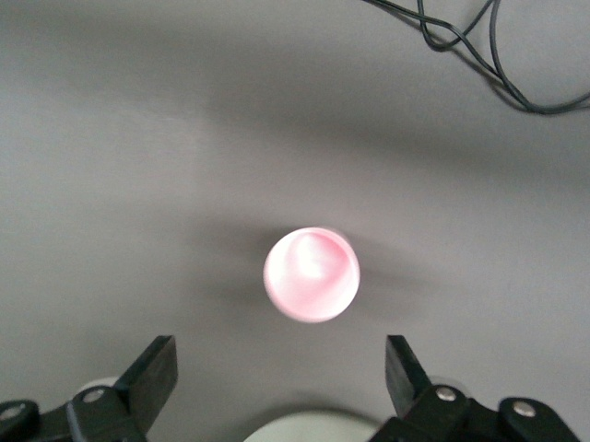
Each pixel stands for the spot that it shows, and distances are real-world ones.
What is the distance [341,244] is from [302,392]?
188mm

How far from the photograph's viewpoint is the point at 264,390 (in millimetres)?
404

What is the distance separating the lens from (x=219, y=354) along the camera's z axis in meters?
0.409

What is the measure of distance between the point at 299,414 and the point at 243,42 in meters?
0.392

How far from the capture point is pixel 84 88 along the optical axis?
0.405 meters

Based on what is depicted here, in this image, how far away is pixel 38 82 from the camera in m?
0.415

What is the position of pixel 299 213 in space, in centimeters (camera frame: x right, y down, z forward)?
(0.2, -1.0, 37.5)

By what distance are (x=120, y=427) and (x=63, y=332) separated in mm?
449

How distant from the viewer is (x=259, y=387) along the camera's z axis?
404mm

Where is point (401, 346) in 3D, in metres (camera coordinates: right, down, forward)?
(0.040, 0.048, 0.136)

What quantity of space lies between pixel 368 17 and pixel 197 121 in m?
0.202

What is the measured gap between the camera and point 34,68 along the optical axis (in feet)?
1.360

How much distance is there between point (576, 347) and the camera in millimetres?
340

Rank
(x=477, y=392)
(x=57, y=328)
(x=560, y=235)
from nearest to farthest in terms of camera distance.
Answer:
(x=560, y=235) < (x=477, y=392) < (x=57, y=328)

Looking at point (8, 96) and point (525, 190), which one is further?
point (8, 96)

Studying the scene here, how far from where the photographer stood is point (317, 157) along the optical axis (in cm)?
36.5

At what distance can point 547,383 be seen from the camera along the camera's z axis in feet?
1.140

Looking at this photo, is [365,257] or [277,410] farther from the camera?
[277,410]

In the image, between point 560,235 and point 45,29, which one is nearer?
point 560,235

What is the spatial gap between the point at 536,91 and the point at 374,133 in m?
0.149

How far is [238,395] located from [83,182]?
309mm

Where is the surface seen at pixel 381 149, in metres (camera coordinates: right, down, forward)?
(0.083, -0.072, 0.353)

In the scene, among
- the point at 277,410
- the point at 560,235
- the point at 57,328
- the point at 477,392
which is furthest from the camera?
the point at 57,328
